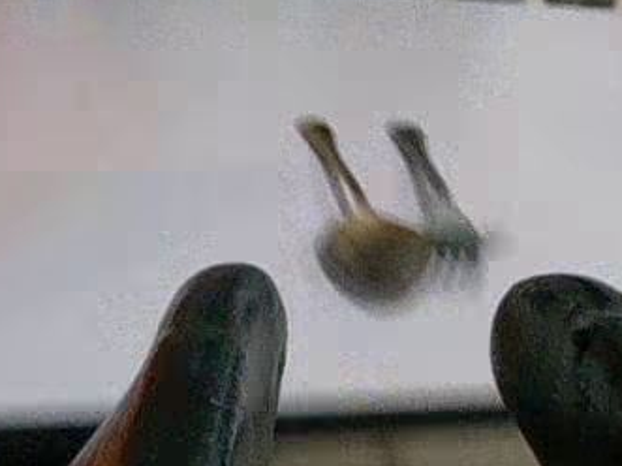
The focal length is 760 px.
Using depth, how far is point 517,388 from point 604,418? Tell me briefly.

Just about 2.4cm.

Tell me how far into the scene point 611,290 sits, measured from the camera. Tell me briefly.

Roughly 9.0cm.

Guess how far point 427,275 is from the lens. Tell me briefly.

Looks like 26.9cm.

